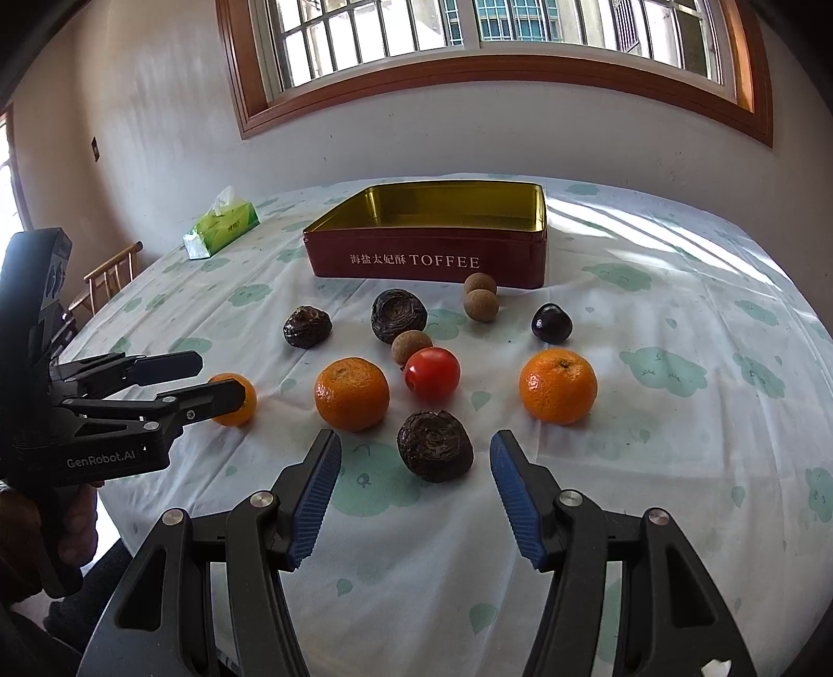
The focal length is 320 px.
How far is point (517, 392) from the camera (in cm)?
17.7
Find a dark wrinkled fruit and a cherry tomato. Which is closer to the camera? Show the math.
Dark wrinkled fruit: pixel (435, 445), depth ≈ 14.0 cm
Cherry tomato: pixel (432, 370), depth ≈ 16.9 cm
Compare the depths: 14.0 < 16.9
Answer: dark wrinkled fruit
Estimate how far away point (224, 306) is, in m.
0.32
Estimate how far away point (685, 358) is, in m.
0.17
